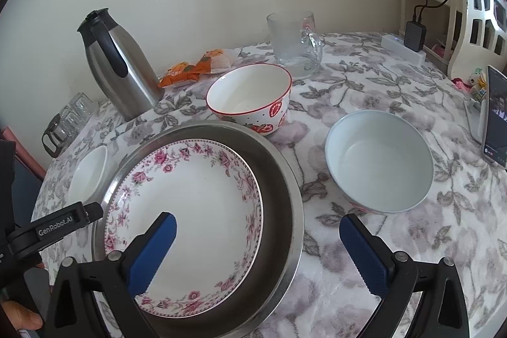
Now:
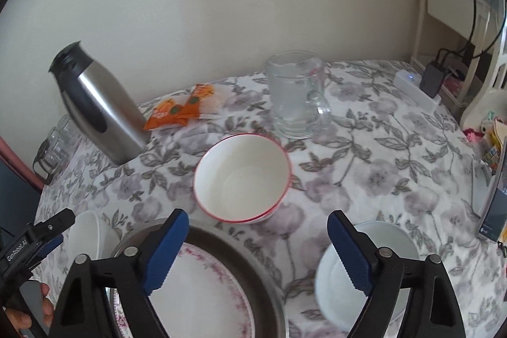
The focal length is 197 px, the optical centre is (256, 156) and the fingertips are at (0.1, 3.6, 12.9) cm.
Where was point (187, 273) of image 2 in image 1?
[193, 178]
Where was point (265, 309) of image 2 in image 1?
[276, 197]
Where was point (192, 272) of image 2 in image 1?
[200, 173]
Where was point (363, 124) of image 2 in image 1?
[354, 68]
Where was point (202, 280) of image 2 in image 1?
[210, 179]
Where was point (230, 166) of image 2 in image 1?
[239, 96]
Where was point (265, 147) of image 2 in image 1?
[271, 72]
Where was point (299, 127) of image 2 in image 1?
[298, 68]
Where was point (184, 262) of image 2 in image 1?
[191, 164]
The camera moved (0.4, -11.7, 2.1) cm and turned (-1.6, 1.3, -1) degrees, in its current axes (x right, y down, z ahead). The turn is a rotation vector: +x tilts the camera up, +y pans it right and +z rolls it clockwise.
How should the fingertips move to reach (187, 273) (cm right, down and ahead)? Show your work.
Match in image 1: (193, 178)
Lens distortion: too large to triangulate
Depth by eye ≈ 18.8 cm
Right of the camera ≈ -8.0 cm
Down from the camera ≈ 13.5 cm
From the fingertips = (right, down, depth) − fingertips = (-8.0, 13.5, 18.8) − (0.1, 3.6, 12.9) = (-8.1, 9.9, 5.9) cm
If I closed now, would that point be between the fingertips? no
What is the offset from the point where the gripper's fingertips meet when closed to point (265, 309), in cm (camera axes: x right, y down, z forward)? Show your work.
Match in image 1: (276, 197)
Lens distortion: too large to triangulate
Depth by eye ≈ 13.8 cm
Right of the camera ≈ 0.8 cm
Down from the camera ≈ 13.8 cm
From the fingertips = (right, down, depth) − fingertips = (0.8, 13.8, 13.8) − (0.1, 3.6, 12.9) = (0.7, 10.2, 0.9) cm
If I closed now, would that point be between the fingertips? no
